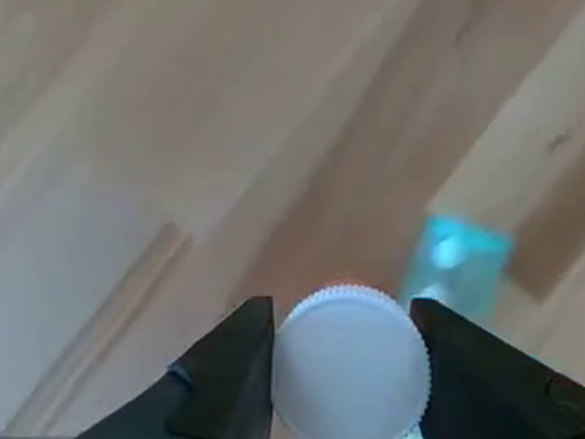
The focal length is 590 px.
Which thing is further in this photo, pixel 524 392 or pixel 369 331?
pixel 369 331

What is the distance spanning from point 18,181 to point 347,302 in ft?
0.40

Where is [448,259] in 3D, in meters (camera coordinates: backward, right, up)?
(-0.171, 0.046, -0.012)

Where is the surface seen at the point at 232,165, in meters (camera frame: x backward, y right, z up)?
(-0.174, -0.018, 0.016)

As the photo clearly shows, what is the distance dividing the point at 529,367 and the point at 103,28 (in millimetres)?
153

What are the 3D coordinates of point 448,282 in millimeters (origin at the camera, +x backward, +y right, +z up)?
(-172, 46, -19)

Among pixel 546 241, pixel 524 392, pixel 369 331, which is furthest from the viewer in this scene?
pixel 546 241

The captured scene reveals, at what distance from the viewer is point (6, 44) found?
175 mm

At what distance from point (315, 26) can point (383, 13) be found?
0.068 feet

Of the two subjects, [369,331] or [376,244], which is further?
[376,244]

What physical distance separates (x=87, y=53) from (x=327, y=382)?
13.0 cm

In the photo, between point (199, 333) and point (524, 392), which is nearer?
point (524, 392)

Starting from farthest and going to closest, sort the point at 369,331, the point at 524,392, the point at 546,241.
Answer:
the point at 546,241 → the point at 369,331 → the point at 524,392

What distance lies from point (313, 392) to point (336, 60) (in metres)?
0.11

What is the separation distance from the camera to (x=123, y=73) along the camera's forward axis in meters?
0.17

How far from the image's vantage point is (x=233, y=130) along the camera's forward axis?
0.17m

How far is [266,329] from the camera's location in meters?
0.09

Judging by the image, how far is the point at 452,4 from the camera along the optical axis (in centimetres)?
17.4

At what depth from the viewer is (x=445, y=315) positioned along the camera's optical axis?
9.7 cm

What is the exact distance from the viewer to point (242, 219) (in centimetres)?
17.4

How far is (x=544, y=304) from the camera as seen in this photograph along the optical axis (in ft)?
0.57

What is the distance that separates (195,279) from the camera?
174mm

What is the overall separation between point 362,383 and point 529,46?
12.7 centimetres
